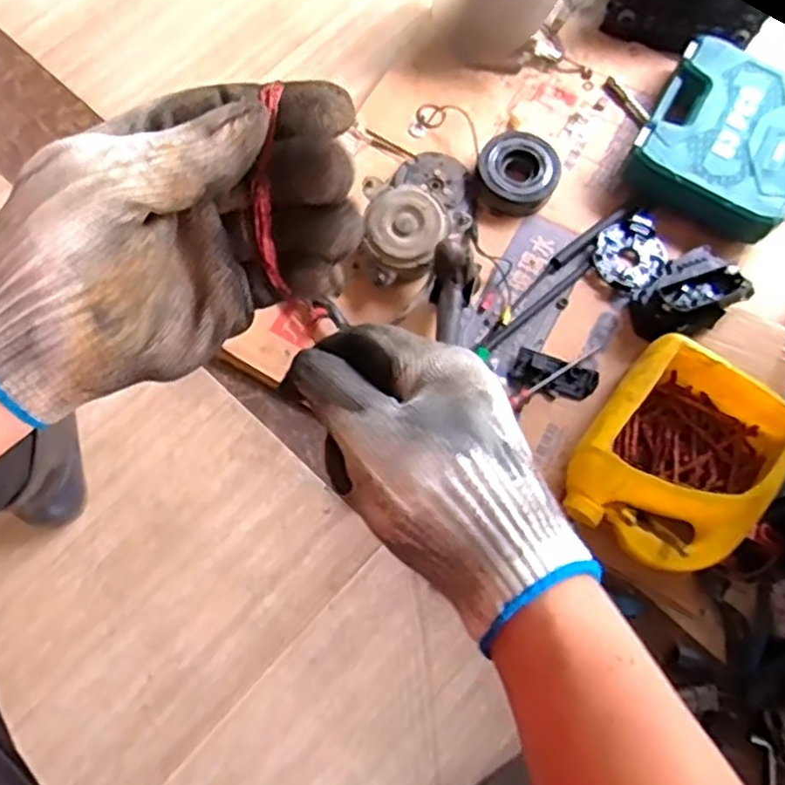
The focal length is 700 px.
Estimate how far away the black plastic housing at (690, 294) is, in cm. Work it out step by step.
Endpoints: (638, 336), (729, 263)
Physical span ~ 13.4 cm
Span in the image = sqrt((729 - 638)**2 + (336 - 263)**2) = 117 px
Depth = focal length * physical span / span in the image = 700 * 13.4 / 117 = 80.2 cm
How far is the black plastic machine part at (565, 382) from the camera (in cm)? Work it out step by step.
Endpoints: (511, 369), (592, 393)
Physical span ~ 9.6 cm
Span in the image = sqrt((592 - 511)**2 + (393 - 369)**2) = 84 px
Depth = focal length * physical span / span in the image = 700 * 9.6 / 84 = 80.0 cm
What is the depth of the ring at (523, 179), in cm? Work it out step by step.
Endpoints: (474, 172), (561, 172)
Physical span ~ 11.1 cm
Span in the image = 561 - 474 = 87 px
Depth = focal length * physical span / span in the image = 700 * 11.1 / 87 = 89.3 cm
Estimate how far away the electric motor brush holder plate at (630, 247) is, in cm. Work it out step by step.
Endpoints: (596, 274), (660, 239)
Physical span ~ 8.9 cm
Span in the image = sqrt((660 - 596)**2 + (274 - 239)**2) = 73 px
Depth = focal length * physical span / span in the image = 700 * 8.9 / 73 = 85.3 cm
